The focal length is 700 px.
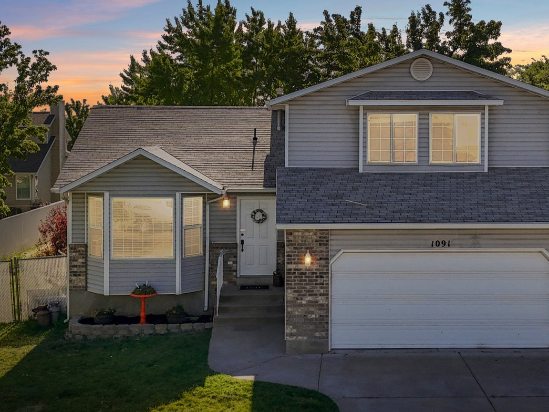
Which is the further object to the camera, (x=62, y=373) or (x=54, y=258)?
(x=54, y=258)

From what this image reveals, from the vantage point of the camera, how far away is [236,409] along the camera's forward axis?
11.7 m

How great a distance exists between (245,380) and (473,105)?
818 centimetres

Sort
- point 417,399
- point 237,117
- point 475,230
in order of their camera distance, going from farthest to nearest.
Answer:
point 237,117 > point 475,230 > point 417,399

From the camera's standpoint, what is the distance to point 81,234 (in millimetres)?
17748

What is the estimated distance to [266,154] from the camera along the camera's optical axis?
65.2 ft

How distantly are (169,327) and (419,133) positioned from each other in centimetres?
752

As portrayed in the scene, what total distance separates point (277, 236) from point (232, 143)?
11.5ft

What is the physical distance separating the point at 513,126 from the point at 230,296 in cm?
804

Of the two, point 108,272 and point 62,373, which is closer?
point 62,373

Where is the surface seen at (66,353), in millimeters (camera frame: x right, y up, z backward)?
(-4421, -3140, -15323)

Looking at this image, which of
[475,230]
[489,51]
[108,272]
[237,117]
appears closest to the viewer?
[475,230]

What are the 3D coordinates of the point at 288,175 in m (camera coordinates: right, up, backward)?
(0.33, 0.71, -16.38)

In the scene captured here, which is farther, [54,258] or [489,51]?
[489,51]

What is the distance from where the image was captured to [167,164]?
1691 cm

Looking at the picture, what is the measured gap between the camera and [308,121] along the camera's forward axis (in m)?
16.7

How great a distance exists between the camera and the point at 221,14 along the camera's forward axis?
4386 cm

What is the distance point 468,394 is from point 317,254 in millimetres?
4228

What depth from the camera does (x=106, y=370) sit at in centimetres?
1397

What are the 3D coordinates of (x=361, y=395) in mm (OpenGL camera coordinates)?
(1509, -3294, -12153)

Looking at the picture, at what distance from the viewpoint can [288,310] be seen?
14632mm

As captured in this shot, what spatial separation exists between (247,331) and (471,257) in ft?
17.6

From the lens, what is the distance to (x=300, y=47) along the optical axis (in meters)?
46.3
